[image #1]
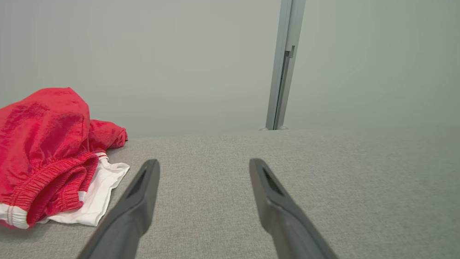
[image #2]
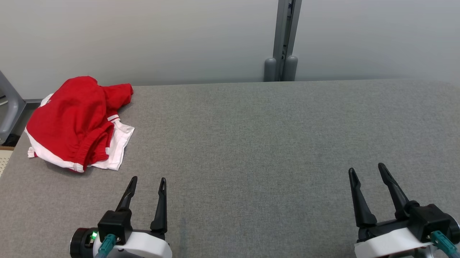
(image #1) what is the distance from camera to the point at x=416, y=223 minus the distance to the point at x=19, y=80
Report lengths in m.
-0.339 m

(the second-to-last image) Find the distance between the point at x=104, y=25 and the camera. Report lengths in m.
0.586 m

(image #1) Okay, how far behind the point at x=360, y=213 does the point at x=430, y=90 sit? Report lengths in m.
0.601 m

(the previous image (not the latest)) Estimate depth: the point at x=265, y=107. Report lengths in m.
0.778 m

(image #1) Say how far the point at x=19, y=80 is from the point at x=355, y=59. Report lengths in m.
1.012 m

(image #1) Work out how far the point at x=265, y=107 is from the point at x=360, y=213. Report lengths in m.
0.544 m

